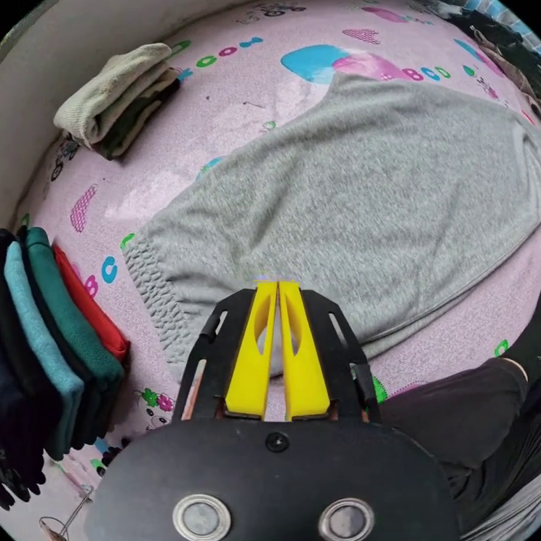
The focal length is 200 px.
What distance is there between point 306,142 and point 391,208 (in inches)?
5.33

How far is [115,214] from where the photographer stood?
0.980ft

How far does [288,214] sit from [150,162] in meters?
0.249

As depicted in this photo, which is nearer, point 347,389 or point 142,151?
point 347,389

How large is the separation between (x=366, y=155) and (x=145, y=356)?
440 mm

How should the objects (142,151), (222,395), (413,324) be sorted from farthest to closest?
(142,151), (413,324), (222,395)

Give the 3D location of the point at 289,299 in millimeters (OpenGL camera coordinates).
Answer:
(11, -16, -110)

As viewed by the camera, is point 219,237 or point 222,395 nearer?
point 222,395

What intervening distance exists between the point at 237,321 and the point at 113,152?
0.419 metres

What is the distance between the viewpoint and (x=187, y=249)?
0.800ft

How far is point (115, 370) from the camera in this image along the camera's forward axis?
0.223m

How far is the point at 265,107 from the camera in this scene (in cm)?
25.6

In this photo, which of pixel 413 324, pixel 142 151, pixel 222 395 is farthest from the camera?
pixel 142 151

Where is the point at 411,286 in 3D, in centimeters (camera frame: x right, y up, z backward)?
(16.8, -1.6, -20.9)

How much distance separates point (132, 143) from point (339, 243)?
1.356 ft

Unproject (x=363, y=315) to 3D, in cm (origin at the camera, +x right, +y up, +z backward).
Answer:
(10.0, -4.7, -20.2)

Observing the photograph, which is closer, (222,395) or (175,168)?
(222,395)

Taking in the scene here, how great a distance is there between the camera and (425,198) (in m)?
0.217

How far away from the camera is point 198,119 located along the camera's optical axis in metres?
0.271

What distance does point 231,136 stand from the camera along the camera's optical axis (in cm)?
25.9

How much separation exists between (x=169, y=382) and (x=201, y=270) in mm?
190

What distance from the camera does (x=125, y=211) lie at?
0.963ft

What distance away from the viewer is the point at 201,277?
242 mm
